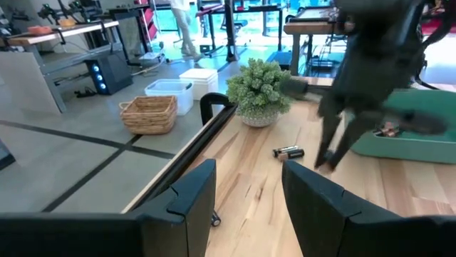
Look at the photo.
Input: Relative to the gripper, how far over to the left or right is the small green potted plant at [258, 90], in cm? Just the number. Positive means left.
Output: -4.5
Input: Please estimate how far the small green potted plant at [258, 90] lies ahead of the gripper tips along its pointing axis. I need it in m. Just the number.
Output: 0.371
